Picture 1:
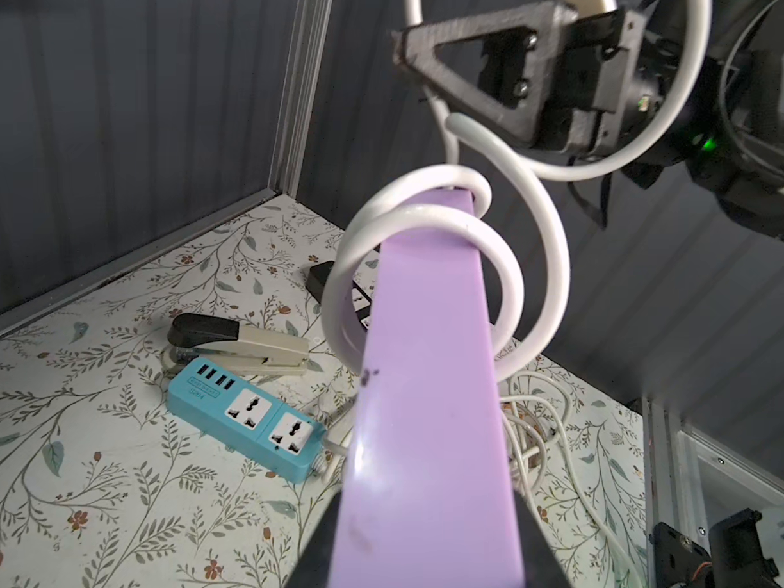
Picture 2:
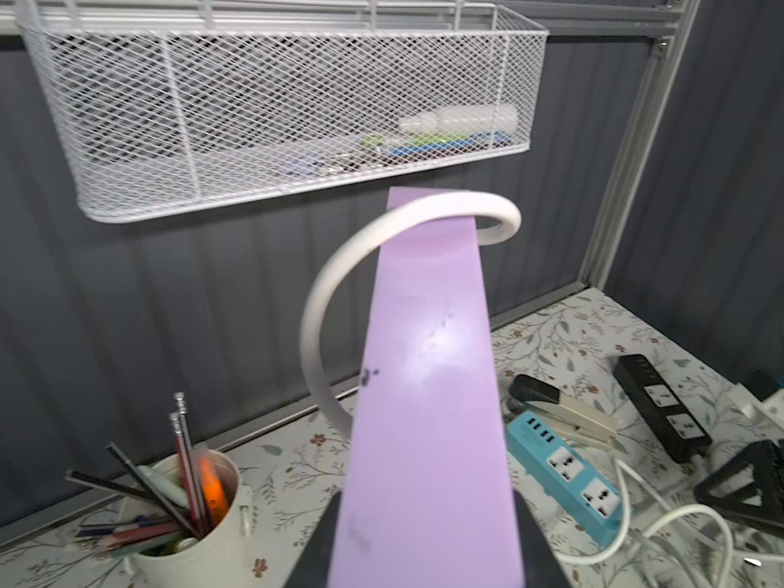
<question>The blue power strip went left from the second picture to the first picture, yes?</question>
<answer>yes</answer>
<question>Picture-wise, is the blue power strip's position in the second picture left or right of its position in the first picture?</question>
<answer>right</answer>
